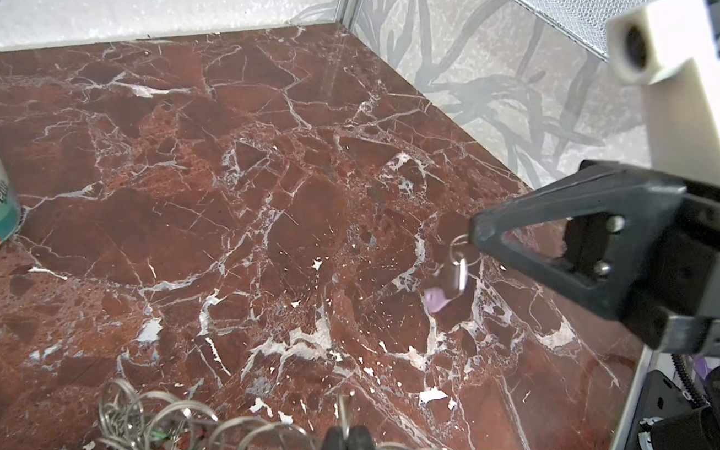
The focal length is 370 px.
measured depth of the spot at pixel <674, 218> = 175 millimetres
viewer distance to the spot at pixel <516, 366> = 386 millimetres
lens-to-spot at pixel <88, 265> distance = 297 millimetres
distance camera to the spot at pixel <88, 162> = 357 millimetres
distance camera to the spot at pixel <329, 263> = 383 millimetres
